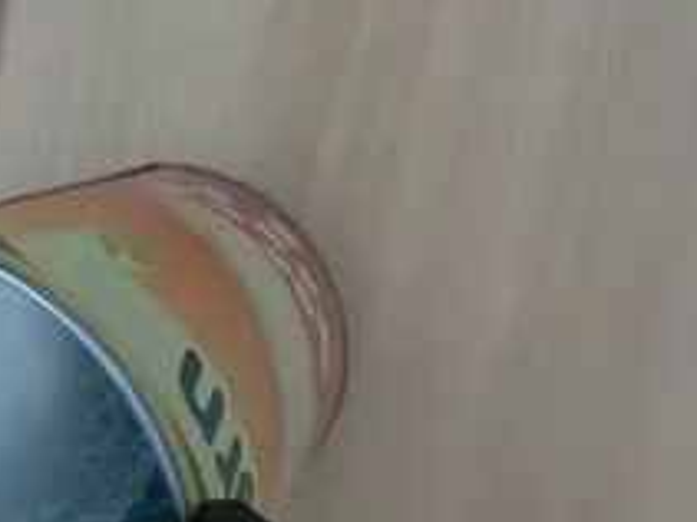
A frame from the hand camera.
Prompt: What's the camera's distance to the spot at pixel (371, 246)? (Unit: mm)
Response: 218 mm

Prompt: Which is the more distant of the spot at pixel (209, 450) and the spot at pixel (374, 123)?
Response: The spot at pixel (374, 123)

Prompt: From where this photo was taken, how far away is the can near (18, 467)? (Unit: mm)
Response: 116 mm

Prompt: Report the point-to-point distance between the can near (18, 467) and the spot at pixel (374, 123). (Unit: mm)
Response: 120 mm

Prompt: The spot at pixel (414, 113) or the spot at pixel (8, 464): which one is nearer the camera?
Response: The spot at pixel (8, 464)

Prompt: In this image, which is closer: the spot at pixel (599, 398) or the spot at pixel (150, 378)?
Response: The spot at pixel (150, 378)

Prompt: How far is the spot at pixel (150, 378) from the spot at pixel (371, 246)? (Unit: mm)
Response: 112 mm

